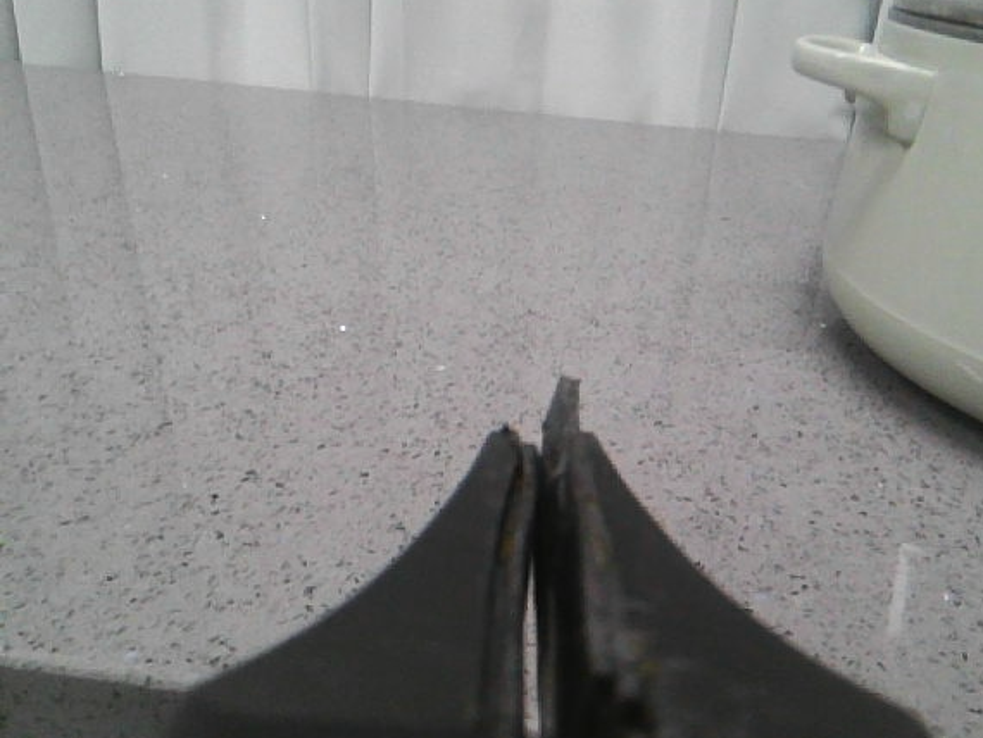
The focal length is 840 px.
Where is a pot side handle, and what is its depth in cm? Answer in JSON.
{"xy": [849, 64], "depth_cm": 29.6}
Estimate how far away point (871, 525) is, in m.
0.256
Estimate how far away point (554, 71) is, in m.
0.769
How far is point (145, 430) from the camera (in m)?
0.277
